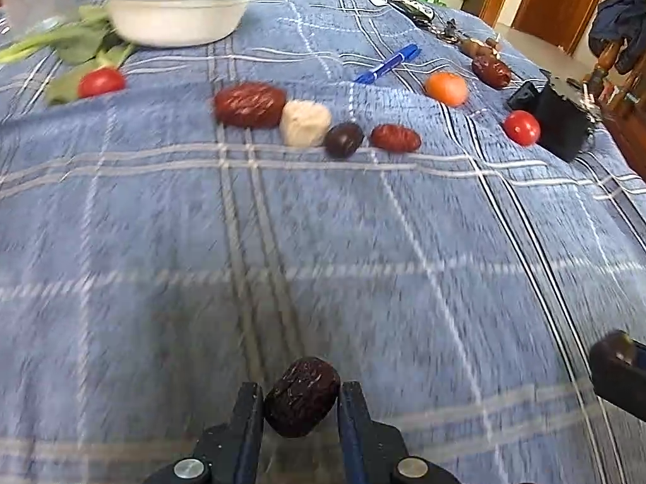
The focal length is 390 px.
the dark wrinkled date @ (304, 395) overall length (mm) = 27
object width the dark wrinkled date @ (304, 395) (mm) = 18
